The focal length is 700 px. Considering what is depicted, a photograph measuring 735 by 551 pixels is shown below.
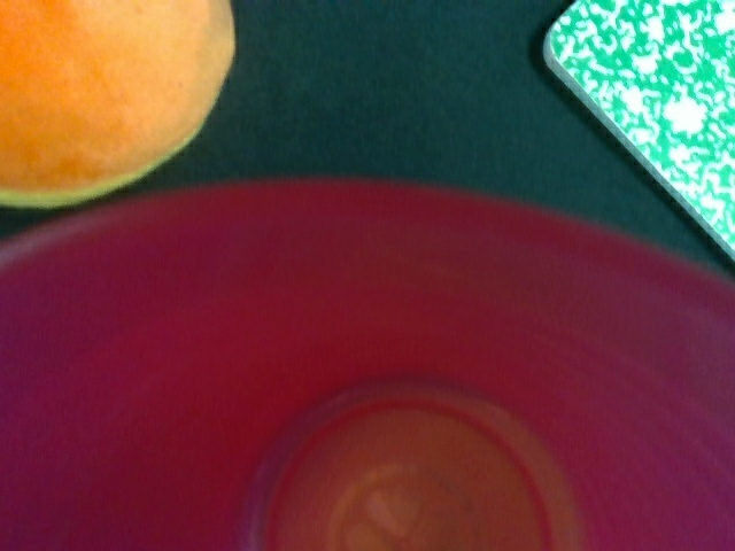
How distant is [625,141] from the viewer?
22.9 centimetres

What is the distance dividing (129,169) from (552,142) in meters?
0.134

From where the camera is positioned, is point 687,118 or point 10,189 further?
point 687,118

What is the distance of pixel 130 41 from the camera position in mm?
158

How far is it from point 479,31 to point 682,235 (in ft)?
0.312

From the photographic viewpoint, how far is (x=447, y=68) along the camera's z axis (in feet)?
0.766

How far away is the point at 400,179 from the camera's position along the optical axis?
0.767 feet

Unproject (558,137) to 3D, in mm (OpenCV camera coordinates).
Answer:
(63, -46, 233)

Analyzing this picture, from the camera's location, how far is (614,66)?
0.737 feet

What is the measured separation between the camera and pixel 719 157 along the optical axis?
226mm

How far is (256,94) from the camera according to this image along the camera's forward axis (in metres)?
0.235

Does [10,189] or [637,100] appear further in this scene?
[637,100]

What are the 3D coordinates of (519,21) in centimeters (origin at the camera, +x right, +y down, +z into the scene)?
(5.0, -8.5, 23.3)

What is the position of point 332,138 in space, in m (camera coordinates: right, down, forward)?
(-0.012, -0.047, 0.234)

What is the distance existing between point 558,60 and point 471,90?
2.9cm

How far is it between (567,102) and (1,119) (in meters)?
0.167

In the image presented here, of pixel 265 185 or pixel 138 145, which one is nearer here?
pixel 138 145

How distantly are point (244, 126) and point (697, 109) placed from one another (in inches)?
5.80

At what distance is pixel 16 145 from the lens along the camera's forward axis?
159mm

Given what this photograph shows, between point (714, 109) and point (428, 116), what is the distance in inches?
3.58

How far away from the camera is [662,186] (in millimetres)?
232
